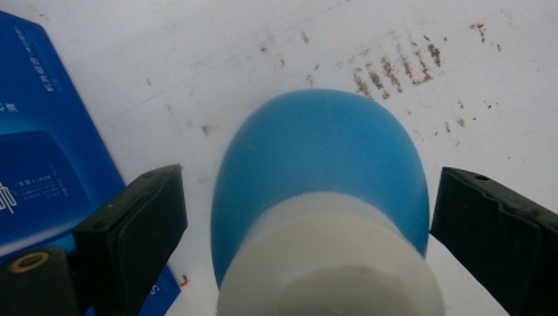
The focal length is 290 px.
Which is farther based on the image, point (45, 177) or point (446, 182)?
point (45, 177)

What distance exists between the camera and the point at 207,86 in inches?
8.75

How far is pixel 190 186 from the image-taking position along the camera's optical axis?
238 millimetres

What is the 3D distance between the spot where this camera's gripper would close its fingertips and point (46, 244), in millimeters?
152

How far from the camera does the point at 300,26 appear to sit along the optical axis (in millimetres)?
210

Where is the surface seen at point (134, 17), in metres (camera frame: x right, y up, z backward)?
(-0.111, 0.108, -0.218)

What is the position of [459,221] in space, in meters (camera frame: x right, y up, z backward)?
(0.054, -0.019, -0.085)

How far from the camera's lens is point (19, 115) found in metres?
0.17

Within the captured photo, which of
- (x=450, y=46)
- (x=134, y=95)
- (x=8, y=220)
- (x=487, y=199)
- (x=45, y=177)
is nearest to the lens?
(x=487, y=199)

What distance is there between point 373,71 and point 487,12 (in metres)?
0.09

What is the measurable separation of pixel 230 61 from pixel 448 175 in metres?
0.18

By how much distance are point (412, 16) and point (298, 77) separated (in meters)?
0.09

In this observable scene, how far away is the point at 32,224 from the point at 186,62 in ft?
0.47

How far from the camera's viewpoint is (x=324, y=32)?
0.688ft

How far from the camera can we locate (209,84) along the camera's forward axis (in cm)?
22.2

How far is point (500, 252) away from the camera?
0.234 ft

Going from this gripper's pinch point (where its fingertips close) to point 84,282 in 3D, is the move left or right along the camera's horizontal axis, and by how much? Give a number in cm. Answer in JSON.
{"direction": "left", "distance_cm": 5.2}

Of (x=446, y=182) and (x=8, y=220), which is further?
(x=8, y=220)

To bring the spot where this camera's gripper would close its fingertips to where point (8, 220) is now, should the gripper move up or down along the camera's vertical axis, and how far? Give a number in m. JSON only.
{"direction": "down", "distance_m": 0.024}

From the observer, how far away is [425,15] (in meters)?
0.20

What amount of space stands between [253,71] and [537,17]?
0.668 feet

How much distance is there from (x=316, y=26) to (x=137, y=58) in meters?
0.14

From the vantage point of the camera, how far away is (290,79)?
21.7cm

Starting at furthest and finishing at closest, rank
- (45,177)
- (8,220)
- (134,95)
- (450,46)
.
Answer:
(134,95), (450,46), (45,177), (8,220)

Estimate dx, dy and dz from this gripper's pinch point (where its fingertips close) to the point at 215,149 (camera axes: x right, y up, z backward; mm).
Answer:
(-61, 15, -117)

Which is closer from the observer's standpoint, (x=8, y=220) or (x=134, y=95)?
(x=8, y=220)

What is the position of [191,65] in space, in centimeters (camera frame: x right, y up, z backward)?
(-6.8, 7.2, -22.0)
